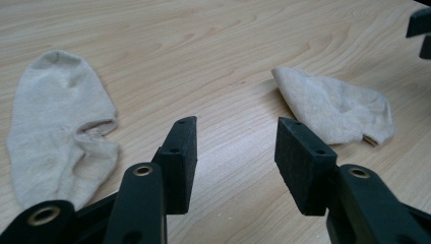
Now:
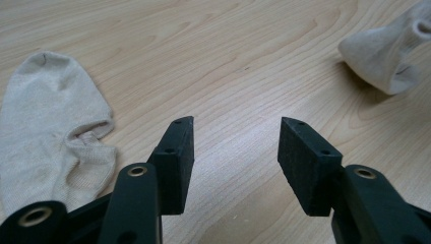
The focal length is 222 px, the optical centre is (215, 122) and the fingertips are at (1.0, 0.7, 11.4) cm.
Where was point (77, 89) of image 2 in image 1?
[86, 88]
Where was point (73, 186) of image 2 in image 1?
[78, 176]
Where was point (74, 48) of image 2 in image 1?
[84, 48]
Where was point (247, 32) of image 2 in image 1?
[246, 48]
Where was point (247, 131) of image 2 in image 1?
[237, 140]
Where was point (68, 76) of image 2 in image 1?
[78, 75]
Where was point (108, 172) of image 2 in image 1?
[110, 166]
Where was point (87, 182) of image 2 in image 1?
[91, 174]
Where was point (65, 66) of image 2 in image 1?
[76, 65]
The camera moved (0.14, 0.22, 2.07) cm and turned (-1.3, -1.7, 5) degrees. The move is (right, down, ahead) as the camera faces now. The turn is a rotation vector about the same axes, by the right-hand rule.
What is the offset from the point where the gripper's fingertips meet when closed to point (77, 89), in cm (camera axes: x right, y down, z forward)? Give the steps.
In image 1: (86, 88)
Lens distortion: small
With the camera's turn undone = (86, 88) rotated by (1.3, 1.7, -5) degrees = (92, 94)
Shift in x = 92 - 77 = 15 px
Pixels from centre = 92 - 215 = -123 px
Depth = (focal length * move right - pixels from centre * move ahead) / shift = (222 * 0.14 - (-123) * 2.07) / 15 = (31.08 - (-254.61)) / 15 = 285.69 / 15 = 19.0 cm
Right of the camera = (x - centre x) * depth / focal length = (77 - 215) * 19.0 / 222 = -11.8 cm
Down from the camera = (y - centre y) * depth / focal length = (89 - 122) * 19.0 / 222 = -2.8 cm
Offset = (right, down, depth) - fingertips = (-11.8, -2.8, 19.0) - (1.0, 0.7, 11.4) = (-12.8, -3.5, 7.6) cm
Would the fingertips close on that exact spot? no
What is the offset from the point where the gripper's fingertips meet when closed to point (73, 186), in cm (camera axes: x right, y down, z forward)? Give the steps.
In image 1: (78, 176)
Lens distortion: small
With the camera's turn undone = (78, 176) rotated by (1.3, 1.7, -5) degrees = (93, 181)
Shift in x = 93 - 73 = 20 px
Pixels from centre = 93 - 215 = -122 px
Depth = (focal length * move right - pixels from centre * move ahead) / shift = (222 * 0.14 - (-122) * 2.07) / 20 = (31.08 - (-252.54)) / 20 = 283.62 / 20 = 14.2 cm
Right of the camera ~ -9.2 cm
Down from the camera ~ 4.2 cm
Offset = (right, down, depth) - fingertips = (-9.2, 4.2, 14.2) - (1.0, 0.7, 11.4) = (-10.2, 3.5, 2.8) cm
Would the fingertips close on that exact spot? no
